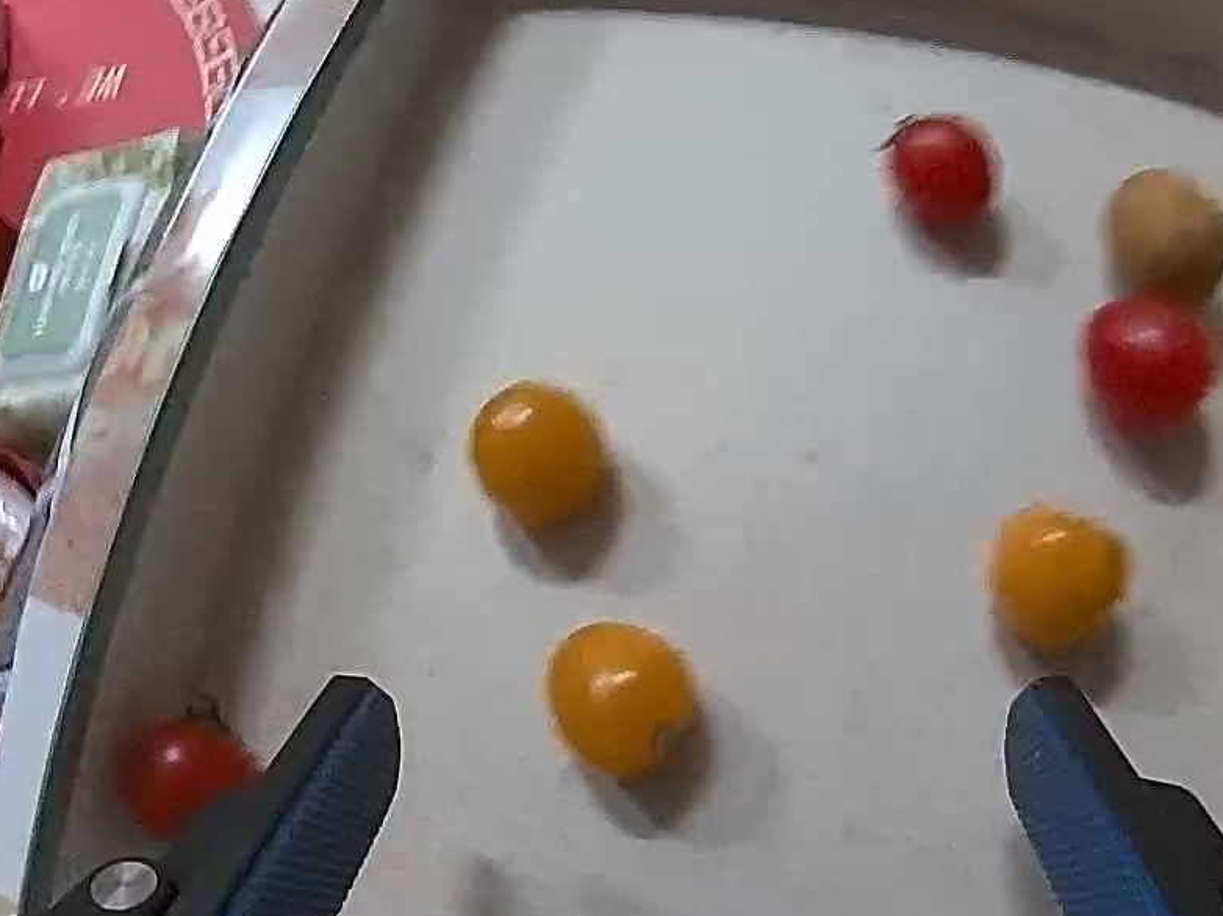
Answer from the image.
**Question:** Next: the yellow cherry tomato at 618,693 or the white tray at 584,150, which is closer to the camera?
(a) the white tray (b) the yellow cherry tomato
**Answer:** b

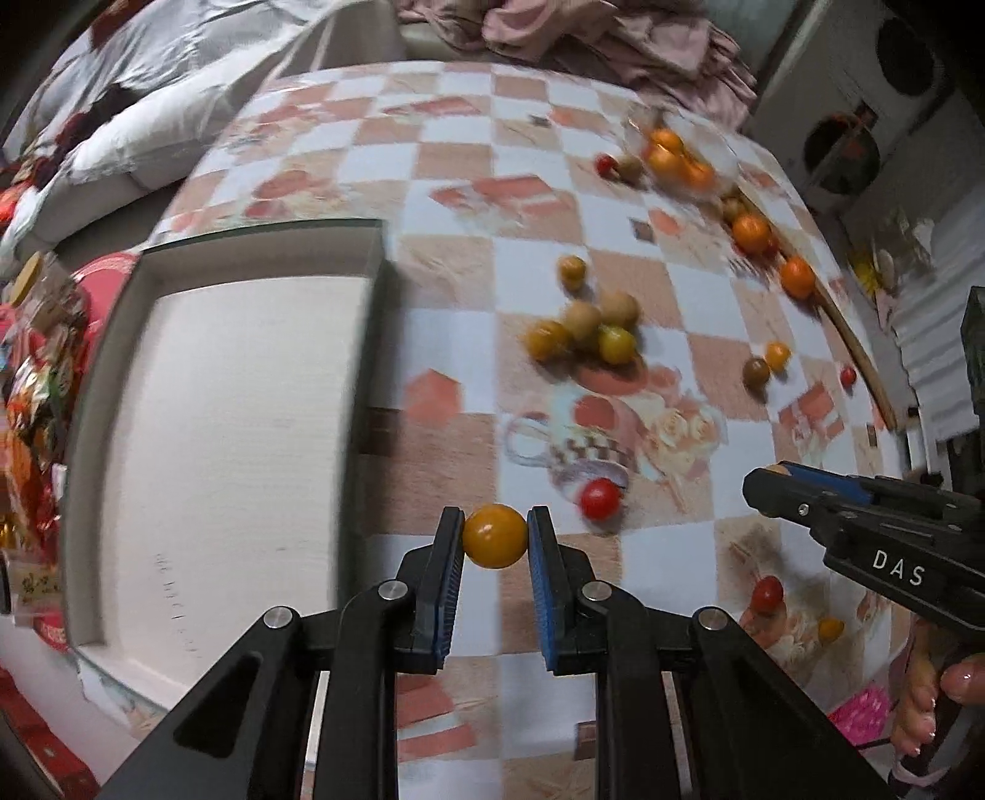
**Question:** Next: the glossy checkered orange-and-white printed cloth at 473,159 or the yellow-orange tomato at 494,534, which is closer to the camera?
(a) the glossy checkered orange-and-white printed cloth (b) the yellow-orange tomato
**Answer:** b

